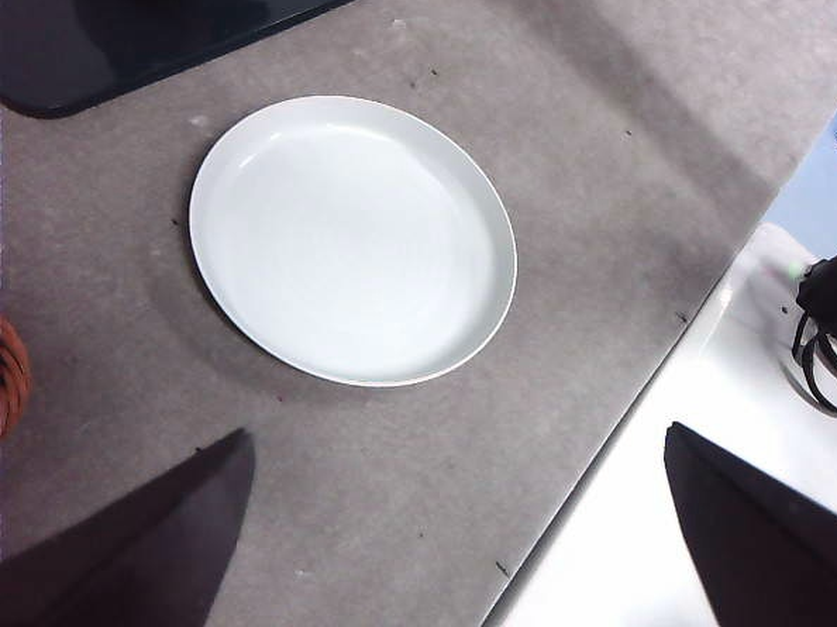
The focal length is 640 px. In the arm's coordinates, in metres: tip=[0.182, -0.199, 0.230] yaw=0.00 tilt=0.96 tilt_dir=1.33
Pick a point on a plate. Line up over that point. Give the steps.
Plate: pixel (352, 238)
Going straight down, the gripper lands at: (314, 588)
Gap right in the image ~ -0.002 m
Gap up in the image ~ 0.184 m
Image right, in the arm's axes = (cos(yaw), sin(yaw)) = (cos(0.00), sin(0.00)) = (1.000, 0.000)
Image up, in the arm's axes = (-sin(yaw), cos(yaw)) = (0.000, 1.000)
Move = gap right * image right + gap up * image up = -0.002 * (1.000, 0.000) + 0.184 * (0.000, 1.000) = (-0.002, 0.184) m
New position = tip + move = (0.182, -0.199) + (-0.002, 0.184) = (0.180, -0.015) m
Distance to move = sqrt((-0.002)**2 + 0.184**2) = 0.184 m
Lined up before the move (within 0.02 m)? 0.184 >= 0.02, so no
